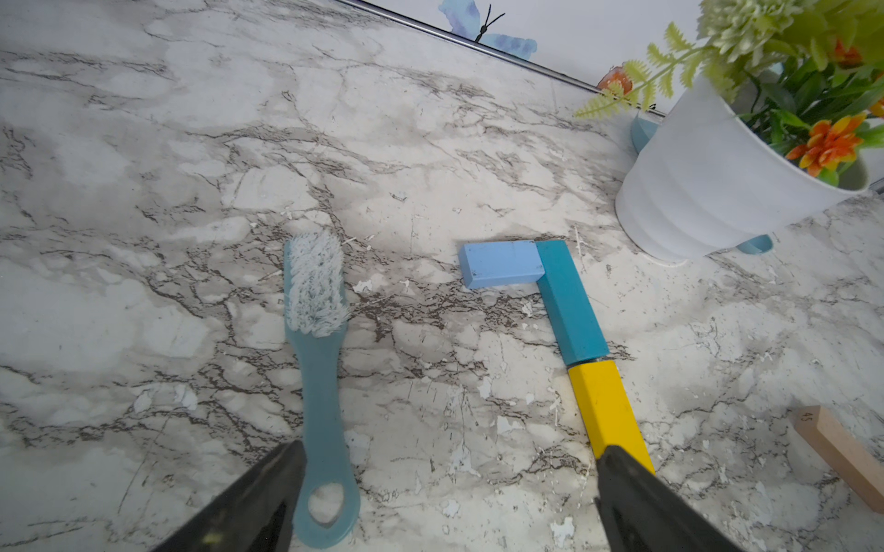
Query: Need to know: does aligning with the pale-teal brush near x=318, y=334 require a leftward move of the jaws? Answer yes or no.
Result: yes
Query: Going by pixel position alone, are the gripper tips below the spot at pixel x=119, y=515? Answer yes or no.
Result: no
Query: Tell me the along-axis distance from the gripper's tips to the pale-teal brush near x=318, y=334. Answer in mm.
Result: 85 mm
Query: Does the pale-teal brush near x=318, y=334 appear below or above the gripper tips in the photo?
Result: above
